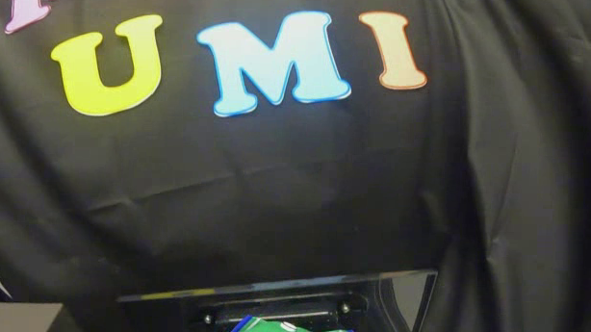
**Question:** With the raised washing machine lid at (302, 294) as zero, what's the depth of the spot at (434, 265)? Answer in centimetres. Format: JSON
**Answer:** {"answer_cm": 72.5}

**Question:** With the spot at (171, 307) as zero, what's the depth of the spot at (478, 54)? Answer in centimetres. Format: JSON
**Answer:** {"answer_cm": 47.5}

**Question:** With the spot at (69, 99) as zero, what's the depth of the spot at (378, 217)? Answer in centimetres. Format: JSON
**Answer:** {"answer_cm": 24.8}

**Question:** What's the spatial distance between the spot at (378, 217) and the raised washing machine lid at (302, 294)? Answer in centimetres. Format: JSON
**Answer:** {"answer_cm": 67.8}

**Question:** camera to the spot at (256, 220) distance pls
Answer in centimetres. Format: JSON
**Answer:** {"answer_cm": 83.8}

